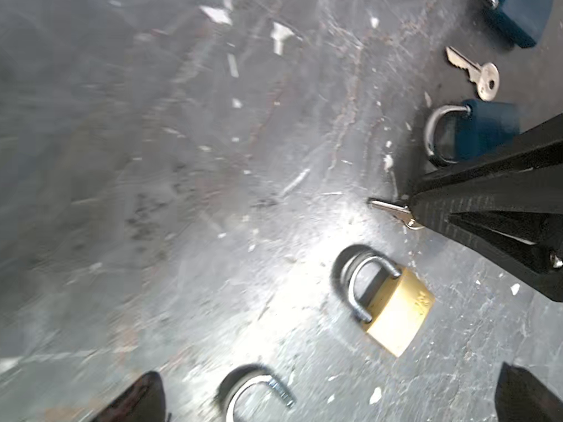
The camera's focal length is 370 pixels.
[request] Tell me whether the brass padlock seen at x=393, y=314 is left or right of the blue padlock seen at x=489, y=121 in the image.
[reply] left
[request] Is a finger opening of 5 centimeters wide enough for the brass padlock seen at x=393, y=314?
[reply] yes
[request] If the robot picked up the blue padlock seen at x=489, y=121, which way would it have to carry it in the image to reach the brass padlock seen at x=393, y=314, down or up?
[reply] down
